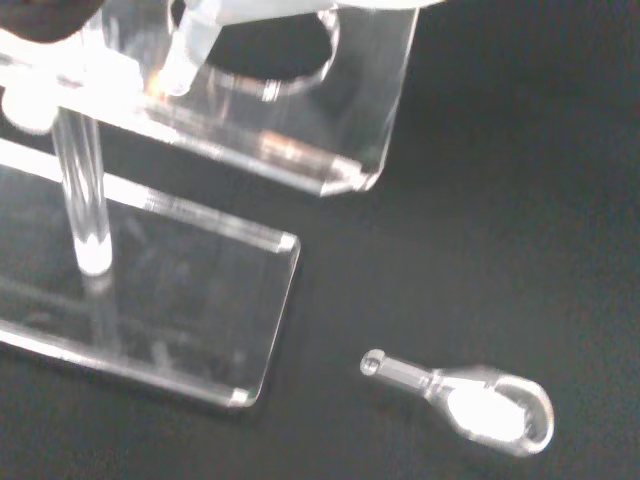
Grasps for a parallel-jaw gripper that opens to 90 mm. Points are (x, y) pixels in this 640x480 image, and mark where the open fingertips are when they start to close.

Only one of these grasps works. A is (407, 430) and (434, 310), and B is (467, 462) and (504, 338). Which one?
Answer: B

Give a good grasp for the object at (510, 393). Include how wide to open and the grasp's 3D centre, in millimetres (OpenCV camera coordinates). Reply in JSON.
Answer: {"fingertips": [[476, 446], [495, 350]], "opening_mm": 56, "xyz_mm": [90, 86, 339]}

